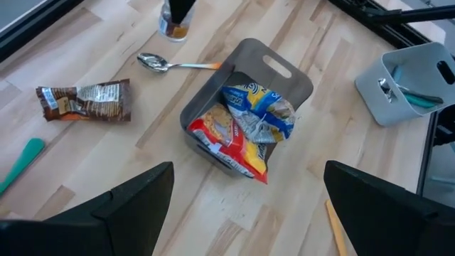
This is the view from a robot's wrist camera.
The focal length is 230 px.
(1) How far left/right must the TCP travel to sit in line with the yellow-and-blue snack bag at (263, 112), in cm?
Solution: 3.4 cm to the right to line up with the yellow-and-blue snack bag at (263, 112).
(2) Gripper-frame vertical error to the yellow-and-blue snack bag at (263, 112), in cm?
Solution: For the arm to point straight at the yellow-and-blue snack bag at (263, 112), its up/down shift in the gripper's own frame is 2.8 cm down.
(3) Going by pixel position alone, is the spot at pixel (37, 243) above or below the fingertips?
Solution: The spot at pixel (37, 243) appears below the fingertips in the picture.
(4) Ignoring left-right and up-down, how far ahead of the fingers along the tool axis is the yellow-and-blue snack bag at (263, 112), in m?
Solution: 0.201 m forward.
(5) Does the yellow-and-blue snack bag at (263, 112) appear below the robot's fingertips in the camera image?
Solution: No.
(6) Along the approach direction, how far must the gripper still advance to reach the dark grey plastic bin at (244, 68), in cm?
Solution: Around 34.3 cm forward.
